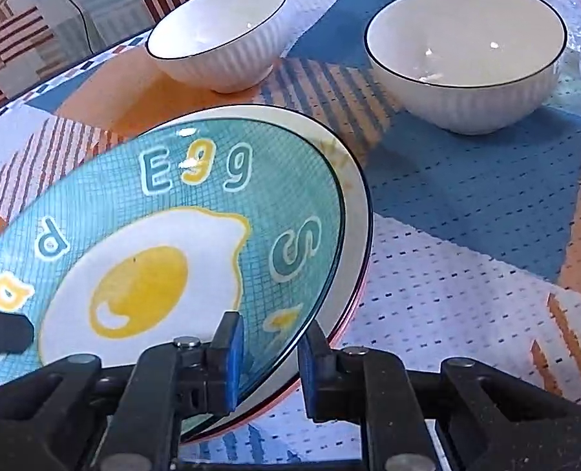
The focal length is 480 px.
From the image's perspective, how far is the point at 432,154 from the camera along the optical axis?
0.275 metres

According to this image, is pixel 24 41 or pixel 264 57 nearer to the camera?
pixel 264 57

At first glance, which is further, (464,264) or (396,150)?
(396,150)

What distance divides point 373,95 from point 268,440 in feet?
0.771

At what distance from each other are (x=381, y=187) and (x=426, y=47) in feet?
0.335

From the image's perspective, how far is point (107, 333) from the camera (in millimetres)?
195

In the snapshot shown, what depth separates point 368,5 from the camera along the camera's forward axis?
1.330 ft

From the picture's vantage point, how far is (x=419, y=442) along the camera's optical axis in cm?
6.4

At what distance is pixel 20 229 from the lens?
22.9 centimetres

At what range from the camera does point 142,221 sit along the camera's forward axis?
233mm

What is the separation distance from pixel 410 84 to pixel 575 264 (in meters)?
0.122

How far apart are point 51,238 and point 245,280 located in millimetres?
115

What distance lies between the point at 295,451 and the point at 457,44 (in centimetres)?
25.7

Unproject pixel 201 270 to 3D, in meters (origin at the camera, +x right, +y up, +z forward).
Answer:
(-0.038, -0.015, 0.203)

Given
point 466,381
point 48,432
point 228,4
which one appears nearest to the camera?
point 48,432

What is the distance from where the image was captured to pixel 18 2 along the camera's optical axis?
1.025m

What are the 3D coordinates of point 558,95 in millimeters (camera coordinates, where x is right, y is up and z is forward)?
(176, 89, 271)

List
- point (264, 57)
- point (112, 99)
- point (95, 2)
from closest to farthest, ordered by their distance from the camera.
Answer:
1. point (264, 57)
2. point (112, 99)
3. point (95, 2)

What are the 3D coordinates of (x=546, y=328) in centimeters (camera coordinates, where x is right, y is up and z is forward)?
(11.5, -4.2, 19.3)

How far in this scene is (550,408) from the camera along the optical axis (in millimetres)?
71

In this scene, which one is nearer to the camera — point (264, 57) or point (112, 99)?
point (264, 57)

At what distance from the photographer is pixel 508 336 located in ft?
0.648

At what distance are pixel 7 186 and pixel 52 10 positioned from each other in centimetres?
93.0
